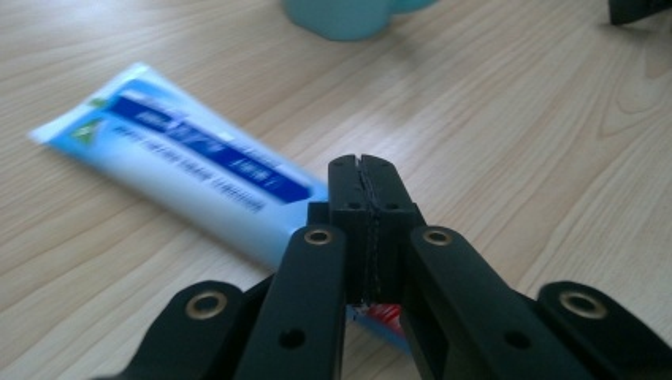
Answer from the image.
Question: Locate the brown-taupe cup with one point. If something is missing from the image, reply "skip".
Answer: skip

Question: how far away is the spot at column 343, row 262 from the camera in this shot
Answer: 6.9 cm

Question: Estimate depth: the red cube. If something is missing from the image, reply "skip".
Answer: skip

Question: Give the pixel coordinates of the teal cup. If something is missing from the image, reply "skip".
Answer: column 336, row 16

